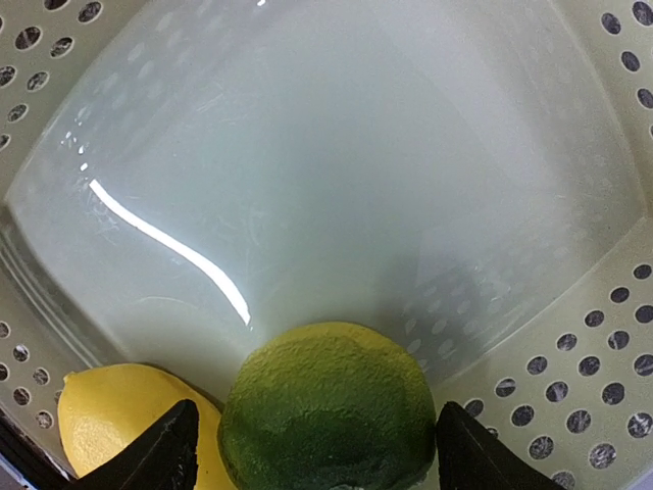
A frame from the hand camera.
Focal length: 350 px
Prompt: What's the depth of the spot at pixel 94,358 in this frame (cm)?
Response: About 13.7 centimetres.

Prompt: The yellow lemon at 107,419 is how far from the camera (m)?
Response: Maybe 0.098 metres.

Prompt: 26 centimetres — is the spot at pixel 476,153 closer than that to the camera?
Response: yes

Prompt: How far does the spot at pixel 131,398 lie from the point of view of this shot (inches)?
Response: Approximately 4.2 inches.

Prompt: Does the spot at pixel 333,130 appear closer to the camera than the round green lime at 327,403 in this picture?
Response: no

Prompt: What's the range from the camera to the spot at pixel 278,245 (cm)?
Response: The camera is 11.6 centimetres from the spot at pixel 278,245.

